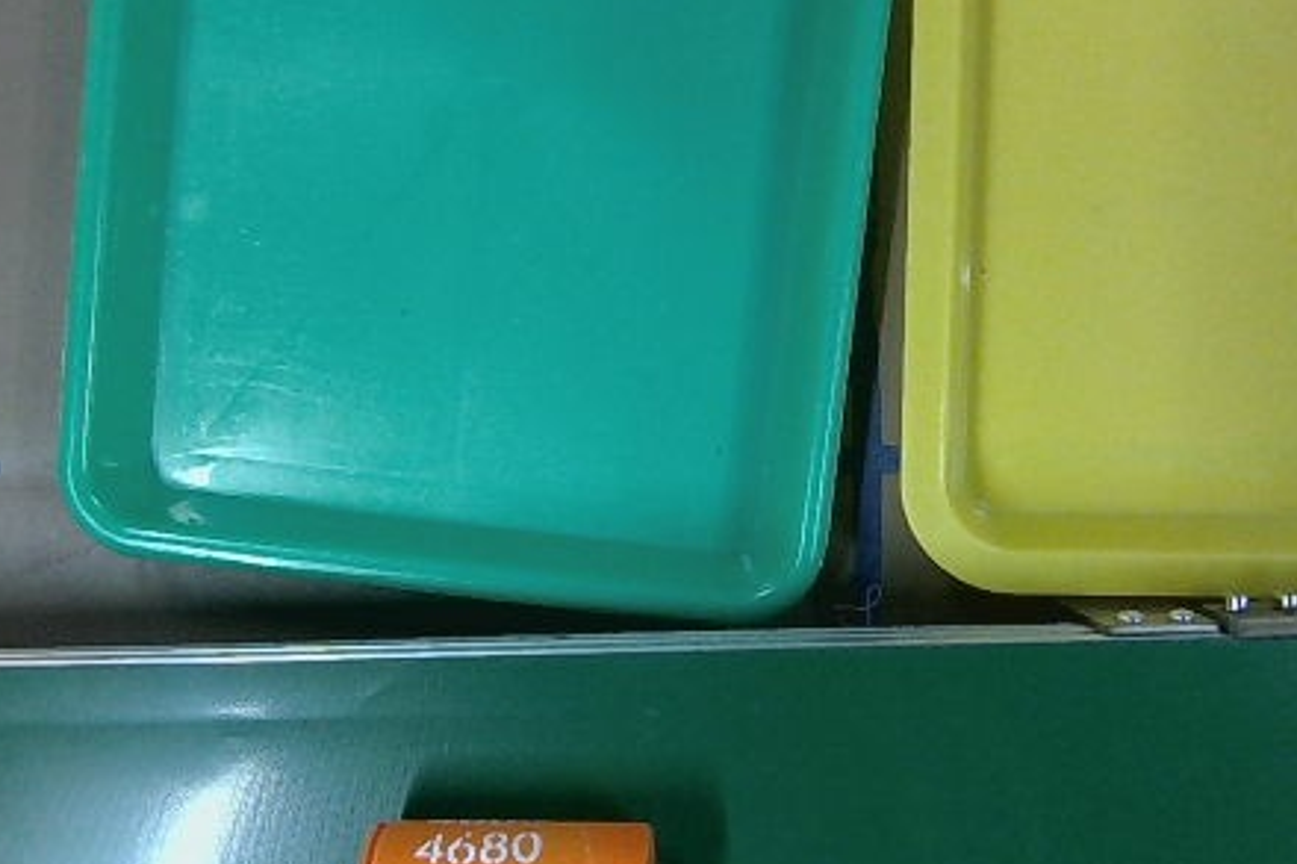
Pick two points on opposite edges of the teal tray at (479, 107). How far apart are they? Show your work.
Real size: about 25.0 cm
Opposite edges: (84, 149), (862, 214)
Size in pixels = sqrt((862 - 84)^2 + (214 - 149)^2) = 781 px
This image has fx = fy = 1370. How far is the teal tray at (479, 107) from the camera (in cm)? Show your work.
Distance = focal length * real size / size in pixels = 1370 * 25.0 / 781 = 43.9 cm
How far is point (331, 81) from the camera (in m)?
0.46
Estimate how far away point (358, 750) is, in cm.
40.9
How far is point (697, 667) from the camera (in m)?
0.40
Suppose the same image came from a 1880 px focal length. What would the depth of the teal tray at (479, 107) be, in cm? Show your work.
Distance = focal length * real size / size in pixels = 1880 * 25.0 / 781 = 60.2 cm
